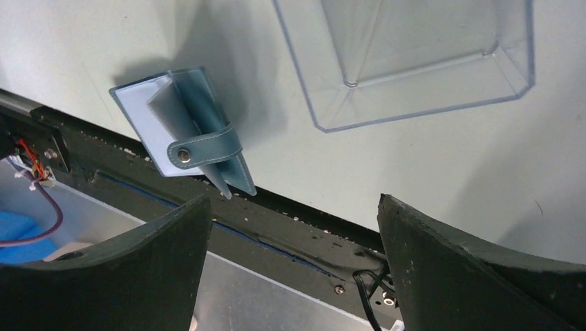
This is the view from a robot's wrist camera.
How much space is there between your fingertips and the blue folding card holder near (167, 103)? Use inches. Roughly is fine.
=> 5 inches
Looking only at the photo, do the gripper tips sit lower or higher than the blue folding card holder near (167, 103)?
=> lower
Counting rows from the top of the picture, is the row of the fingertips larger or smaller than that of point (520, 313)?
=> smaller
